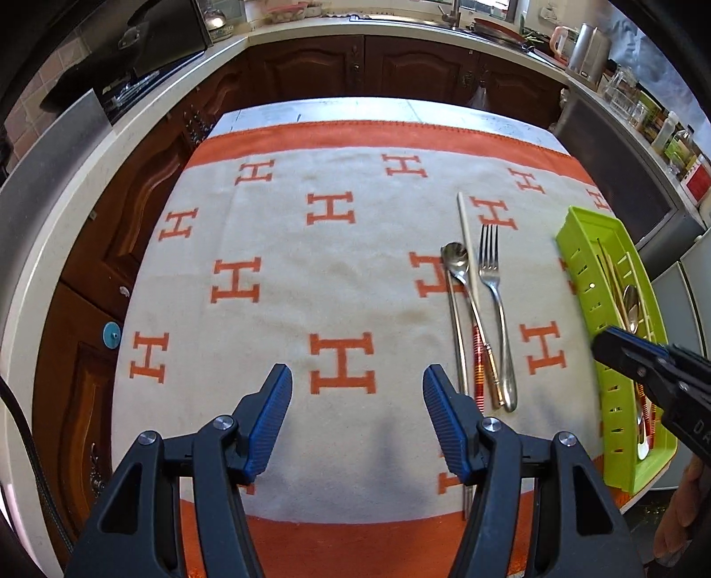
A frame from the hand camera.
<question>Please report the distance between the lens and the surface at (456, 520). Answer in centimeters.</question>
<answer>Estimated at 14.0 cm.</answer>
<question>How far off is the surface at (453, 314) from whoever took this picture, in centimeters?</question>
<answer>Maybe 20.8 cm.</answer>
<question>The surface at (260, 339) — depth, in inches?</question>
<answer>Maybe 7.9 in.</answer>
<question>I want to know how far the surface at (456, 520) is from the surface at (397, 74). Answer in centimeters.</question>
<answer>~100.8 cm</answer>
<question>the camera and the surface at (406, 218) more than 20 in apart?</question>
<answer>no</answer>
